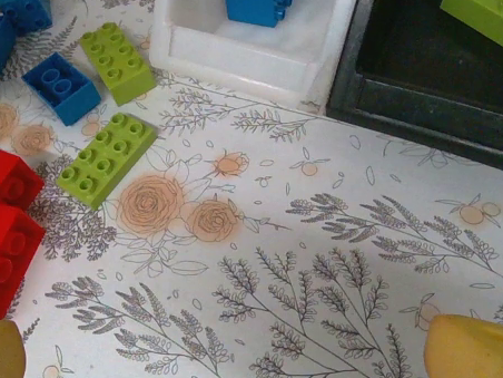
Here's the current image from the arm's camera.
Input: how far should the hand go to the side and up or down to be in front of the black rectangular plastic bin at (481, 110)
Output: 12.8 cm to the right, 1.1 cm up
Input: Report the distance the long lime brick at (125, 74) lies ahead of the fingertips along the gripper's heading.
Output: 23.0 cm
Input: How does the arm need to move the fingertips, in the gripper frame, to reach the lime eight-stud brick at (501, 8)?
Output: 17.9 cm to the right, 5.2 cm up, 22.0 cm forward
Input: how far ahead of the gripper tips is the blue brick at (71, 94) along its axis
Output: 22.6 cm
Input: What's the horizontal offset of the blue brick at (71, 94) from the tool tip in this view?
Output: 10.1 cm to the left
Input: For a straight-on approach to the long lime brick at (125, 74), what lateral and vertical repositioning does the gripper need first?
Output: 6.4 cm to the left, 0.8 cm up
